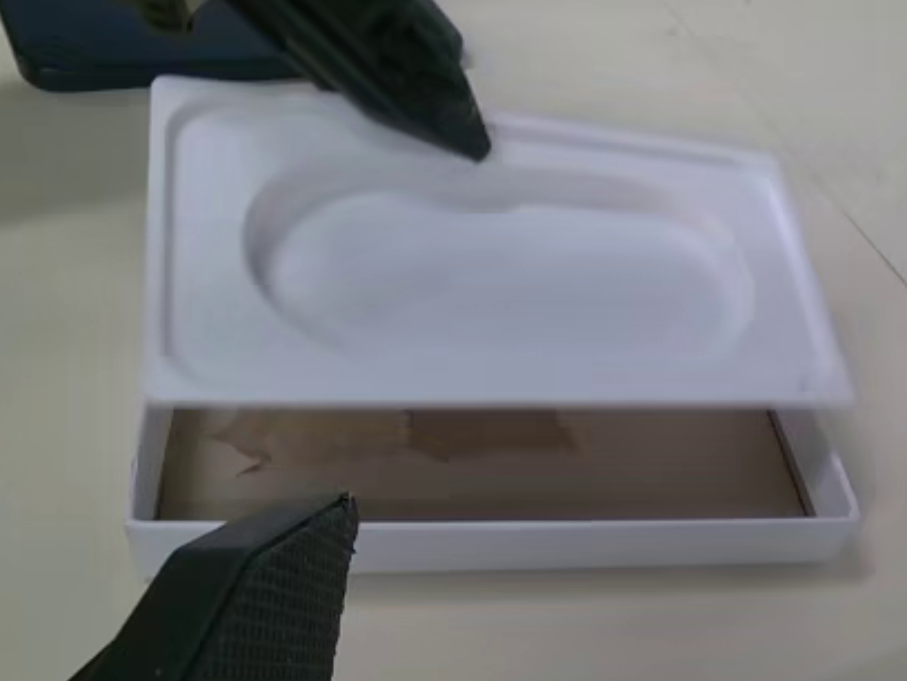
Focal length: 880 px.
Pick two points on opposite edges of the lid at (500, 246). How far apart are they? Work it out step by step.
Real span ≈ 18.7 cm
Edge pixels: (150, 241), (803, 252)
Span in pixels = √((803 − 150)² + (252 − 241)²) = 653 px
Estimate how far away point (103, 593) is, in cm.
19.1
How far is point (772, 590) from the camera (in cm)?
23.1
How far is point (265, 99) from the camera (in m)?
0.23
